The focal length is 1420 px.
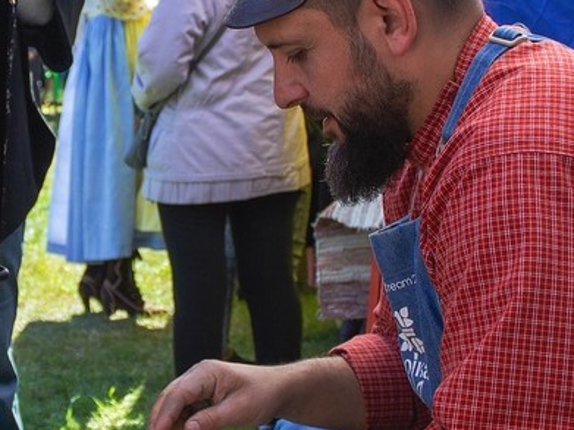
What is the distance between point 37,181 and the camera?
3.18 metres

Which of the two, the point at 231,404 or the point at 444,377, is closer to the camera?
the point at 444,377

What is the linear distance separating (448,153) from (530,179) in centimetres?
18

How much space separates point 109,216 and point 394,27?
14.8 ft

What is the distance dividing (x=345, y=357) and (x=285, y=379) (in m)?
0.14

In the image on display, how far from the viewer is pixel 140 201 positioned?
692cm

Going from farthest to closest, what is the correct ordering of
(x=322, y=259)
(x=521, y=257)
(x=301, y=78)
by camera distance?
(x=322, y=259) > (x=301, y=78) > (x=521, y=257)

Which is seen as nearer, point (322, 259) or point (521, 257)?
point (521, 257)

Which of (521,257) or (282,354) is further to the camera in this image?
(282,354)

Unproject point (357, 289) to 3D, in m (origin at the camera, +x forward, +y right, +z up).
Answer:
(5.05, 0.24, -0.26)

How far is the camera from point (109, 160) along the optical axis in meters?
6.57

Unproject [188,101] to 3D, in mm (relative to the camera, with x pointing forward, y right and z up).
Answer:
(5268, -365, 420)

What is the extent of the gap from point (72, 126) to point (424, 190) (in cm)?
472

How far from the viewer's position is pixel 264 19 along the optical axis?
2.26 m

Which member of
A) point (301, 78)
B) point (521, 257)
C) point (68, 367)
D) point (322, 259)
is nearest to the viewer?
point (521, 257)

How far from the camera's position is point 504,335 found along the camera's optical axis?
1.86 meters

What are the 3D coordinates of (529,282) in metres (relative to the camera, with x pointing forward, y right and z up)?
(1.85, 0.30, -0.08)

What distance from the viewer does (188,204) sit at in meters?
5.17

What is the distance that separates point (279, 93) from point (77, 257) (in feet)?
14.7

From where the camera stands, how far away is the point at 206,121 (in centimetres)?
514

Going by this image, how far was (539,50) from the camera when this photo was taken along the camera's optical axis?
214cm

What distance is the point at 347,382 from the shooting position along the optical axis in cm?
246

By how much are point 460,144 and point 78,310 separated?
5.49 metres
